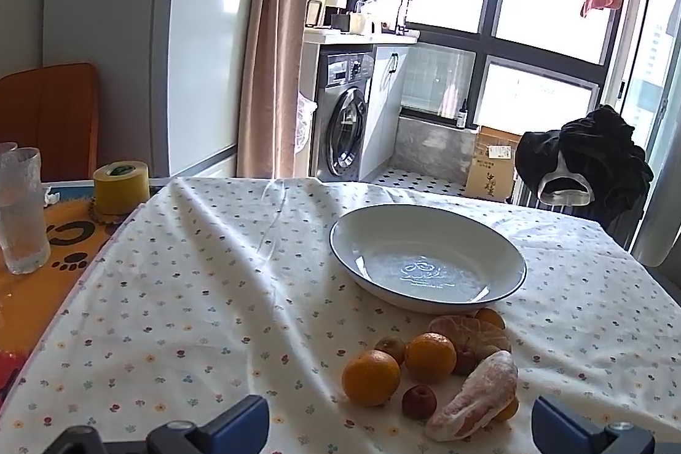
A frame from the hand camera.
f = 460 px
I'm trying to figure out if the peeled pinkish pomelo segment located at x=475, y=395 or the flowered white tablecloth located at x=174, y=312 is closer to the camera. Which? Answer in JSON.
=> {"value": "peeled pinkish pomelo segment"}
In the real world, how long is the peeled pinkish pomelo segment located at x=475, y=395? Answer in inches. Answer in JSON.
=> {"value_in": 3.1}
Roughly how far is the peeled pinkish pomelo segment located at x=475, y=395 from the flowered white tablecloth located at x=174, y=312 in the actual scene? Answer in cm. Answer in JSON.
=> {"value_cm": 26.8}
